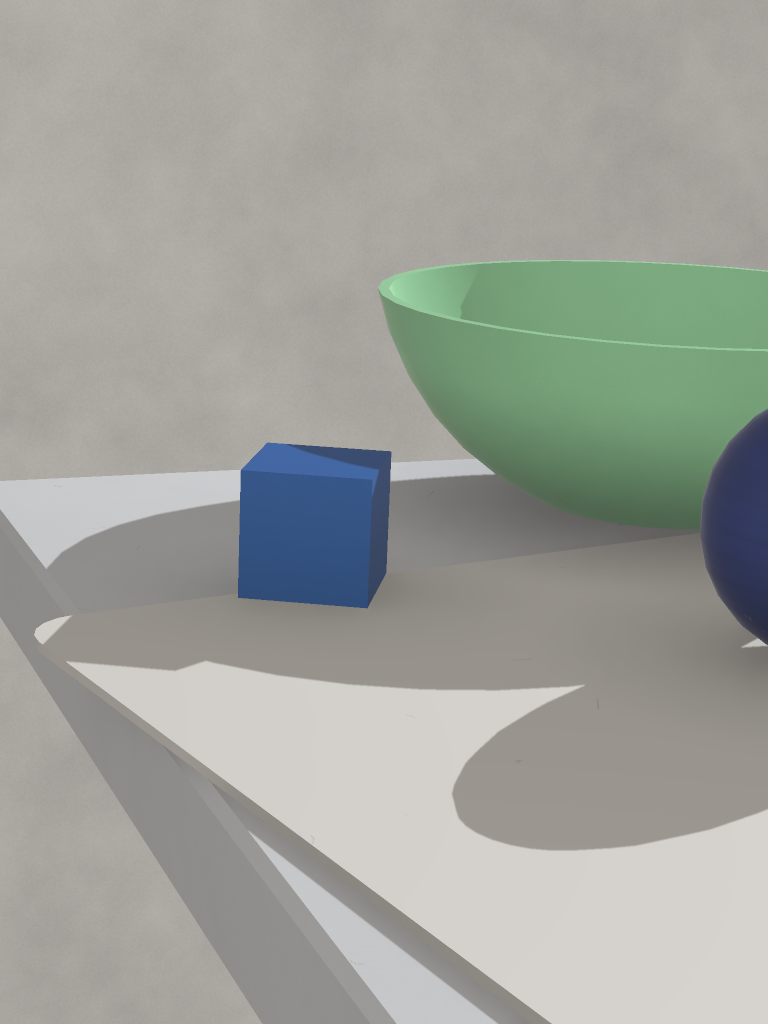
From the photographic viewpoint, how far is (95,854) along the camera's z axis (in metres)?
0.84

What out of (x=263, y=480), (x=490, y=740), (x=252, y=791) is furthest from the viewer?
(x=263, y=480)

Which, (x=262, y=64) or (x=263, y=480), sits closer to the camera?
(x=263, y=480)

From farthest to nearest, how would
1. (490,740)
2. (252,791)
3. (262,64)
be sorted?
(262,64) → (490,740) → (252,791)

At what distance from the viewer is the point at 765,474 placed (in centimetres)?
39.8

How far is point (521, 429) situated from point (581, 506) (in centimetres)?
3.3

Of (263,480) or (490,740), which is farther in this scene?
(263,480)

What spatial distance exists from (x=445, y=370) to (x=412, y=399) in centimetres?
33.9

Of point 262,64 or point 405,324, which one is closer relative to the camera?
point 405,324

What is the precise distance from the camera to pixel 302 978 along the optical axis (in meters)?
0.30

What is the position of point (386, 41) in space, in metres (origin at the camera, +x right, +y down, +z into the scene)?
(0.001, -0.186, 0.803)

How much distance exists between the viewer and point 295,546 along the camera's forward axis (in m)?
0.44

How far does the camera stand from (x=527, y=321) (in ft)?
1.99

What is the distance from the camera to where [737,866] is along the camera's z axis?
0.32 metres

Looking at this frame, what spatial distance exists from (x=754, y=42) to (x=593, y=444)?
16.83 inches

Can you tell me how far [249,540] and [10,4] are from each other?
0.38 metres

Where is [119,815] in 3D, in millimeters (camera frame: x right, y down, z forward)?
(-110, 126, 844)

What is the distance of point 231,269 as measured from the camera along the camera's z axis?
2.635 ft

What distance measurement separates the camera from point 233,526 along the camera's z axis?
516mm

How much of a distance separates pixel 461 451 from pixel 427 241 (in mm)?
91

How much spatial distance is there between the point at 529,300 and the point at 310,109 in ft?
0.74

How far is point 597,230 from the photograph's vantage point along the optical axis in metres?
0.86

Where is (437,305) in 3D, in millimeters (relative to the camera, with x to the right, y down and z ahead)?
(15, -59, 583)
